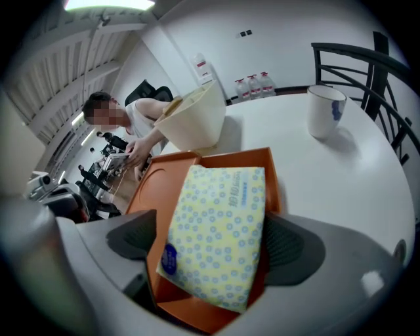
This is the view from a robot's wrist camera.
The distance between the lens and pixel (269, 122) is 0.23 meters.
Looking through the camera, pixel (283, 110) is about 0.23 meters away.
The extra depth of pixel (183, 87) over pixel (169, 149) is 1.56 meters.
Between pixel (169, 165) and pixel (212, 78), the one lying at greater depth is pixel (212, 78).
In camera coordinates, pixel (294, 141) has a depth of 0.17 meters.
